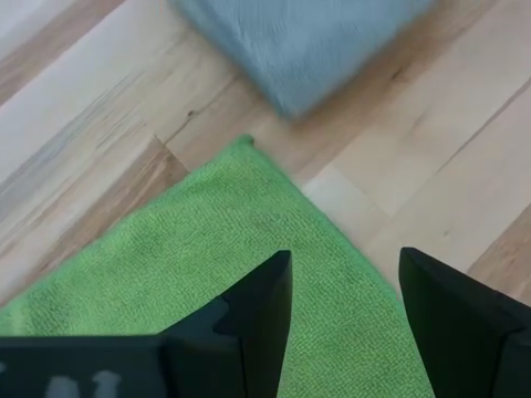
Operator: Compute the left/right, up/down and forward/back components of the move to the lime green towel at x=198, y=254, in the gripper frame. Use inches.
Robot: Left: 2.7 inches, down: 1.3 inches and forward: 2.7 inches
